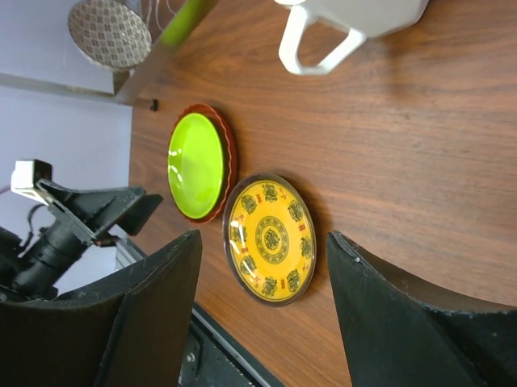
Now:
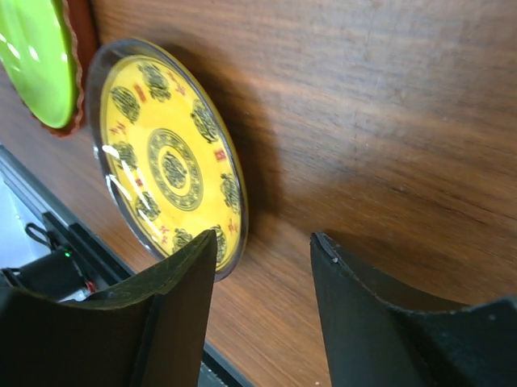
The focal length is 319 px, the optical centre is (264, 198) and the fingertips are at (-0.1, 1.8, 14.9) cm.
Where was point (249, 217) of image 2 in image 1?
[316, 260]
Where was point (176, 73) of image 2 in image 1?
[284, 188]
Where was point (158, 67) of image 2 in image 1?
[274, 185]
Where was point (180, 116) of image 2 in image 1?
[281, 209]
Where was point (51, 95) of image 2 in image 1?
[199, 200]
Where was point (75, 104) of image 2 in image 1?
[218, 204]
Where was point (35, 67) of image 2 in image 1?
[189, 186]
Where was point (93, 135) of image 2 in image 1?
[224, 218]
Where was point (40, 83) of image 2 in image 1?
[193, 194]
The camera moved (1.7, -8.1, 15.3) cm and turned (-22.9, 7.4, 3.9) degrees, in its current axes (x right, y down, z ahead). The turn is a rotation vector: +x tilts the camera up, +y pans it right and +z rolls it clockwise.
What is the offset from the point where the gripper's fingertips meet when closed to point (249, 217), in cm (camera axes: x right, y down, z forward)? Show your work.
Match in image 1: (316, 260)
Lens distortion: small
Corrected for the turn = (316, 260) rotated by (22.9, -7.4, -3.9) degrees = (274, 128)
Parallax in y = 128 - 217 = -89 px
Pixels from centre = 128 - 198 = -70 px
Depth = (focal length * move down - pixels from centre * move ahead) / parallax = (319 * (-8.1) - (-70) * 15.3) / (-89) = (-2583.9 - (-1071)) / (-89) = -1512.9 / (-89) = 17.0 cm
Right of the camera = (x - centre x) * depth / focal length = (249 - 264) * 17.0 / 319 = -0.8 cm
Down from the camera = (y - centre y) * depth / focal length = (217 - 198) * 17.0 / 319 = 1.0 cm
From the fingertips = (right, down, depth) - fingertips = (-0.8, 1.0, 17.0) - (-0.1, 1.8, 14.9) = (-0.7, -0.8, 2.1) cm
Between the fingers? no
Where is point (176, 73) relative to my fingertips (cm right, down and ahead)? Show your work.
Match in image 1: (284, 188)
Lens distortion: small
Corrected for the turn = (284, 188) rotated by (22.9, -7.4, -3.9) degrees = (237, 51)
Parallax in x = 237 - 176 = 61 px
Pixels from centre = 237 - 264 = -27 px
Depth = (focal length * move right - pixels from centre * move ahead) / parallax = (319 * 1.7 - (-27) * 15.3) / 61 = (542.3 - (-413.1)) / 61 = 955.4 / 61 = 15.7 cm
Right of the camera = (x - centre x) * depth / focal length = (176 - 264) * 15.7 / 319 = -4.3 cm
Down from the camera = (y - centre y) * depth / focal length = (73 - 198) * 15.7 / 319 = -6.2 cm
From the fingertips = (right, down, depth) - fingertips = (-4.3, -6.2, 15.7) - (-0.1, 1.8, 14.9) = (-4.2, -8.0, 0.8) cm
Between the fingers? no
